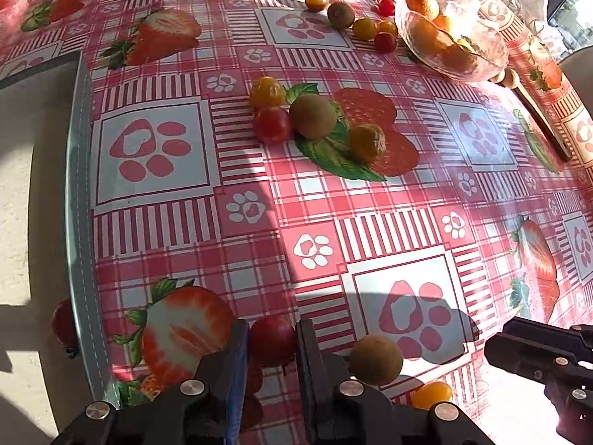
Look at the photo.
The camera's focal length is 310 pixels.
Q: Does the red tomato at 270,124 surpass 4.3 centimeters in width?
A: No
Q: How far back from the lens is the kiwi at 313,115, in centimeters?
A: Approx. 16.0 centimeters
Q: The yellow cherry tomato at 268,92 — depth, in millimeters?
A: Approx. 166 millimeters
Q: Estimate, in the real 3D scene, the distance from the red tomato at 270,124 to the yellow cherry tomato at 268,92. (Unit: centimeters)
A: Approx. 2.6 centimeters
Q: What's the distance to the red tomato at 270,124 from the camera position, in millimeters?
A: Approx. 159 millimeters
